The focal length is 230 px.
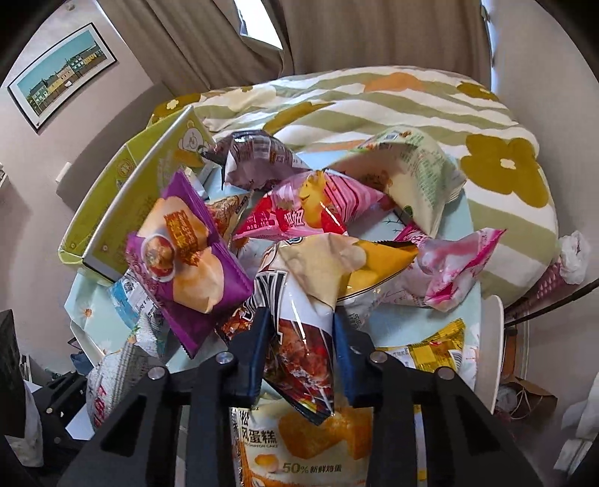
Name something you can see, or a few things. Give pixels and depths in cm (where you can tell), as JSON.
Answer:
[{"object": "chiffon cake packet", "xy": [300, 442]}, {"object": "bed", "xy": [412, 112], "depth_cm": 56.2}, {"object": "pink packet", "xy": [457, 262], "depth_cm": 13.4}, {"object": "yellow packet", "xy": [431, 352], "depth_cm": 12.3}, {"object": "glossy black-and-white chip bag", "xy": [296, 311], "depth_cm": 10.7}]

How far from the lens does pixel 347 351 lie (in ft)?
0.280

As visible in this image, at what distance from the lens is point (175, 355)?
222 mm

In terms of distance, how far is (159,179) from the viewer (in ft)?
0.872

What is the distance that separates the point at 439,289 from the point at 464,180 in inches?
5.56

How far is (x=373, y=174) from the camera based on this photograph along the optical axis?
197 millimetres

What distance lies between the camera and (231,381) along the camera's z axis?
0.070 m

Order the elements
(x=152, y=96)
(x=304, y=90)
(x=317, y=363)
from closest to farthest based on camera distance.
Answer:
(x=317, y=363), (x=304, y=90), (x=152, y=96)

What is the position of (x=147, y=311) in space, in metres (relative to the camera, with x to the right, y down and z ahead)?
(-0.149, 0.055, 0.184)

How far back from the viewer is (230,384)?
0.068 meters

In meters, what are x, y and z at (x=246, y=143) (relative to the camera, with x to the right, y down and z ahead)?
(-0.059, -0.127, 0.233)

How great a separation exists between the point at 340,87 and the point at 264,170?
0.774 meters

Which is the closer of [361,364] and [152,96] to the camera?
[361,364]

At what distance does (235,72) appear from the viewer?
3.654ft

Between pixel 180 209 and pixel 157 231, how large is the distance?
24 millimetres

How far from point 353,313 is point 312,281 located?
3.1 cm

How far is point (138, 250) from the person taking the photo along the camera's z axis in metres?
0.135

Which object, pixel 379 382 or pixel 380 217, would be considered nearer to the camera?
pixel 379 382
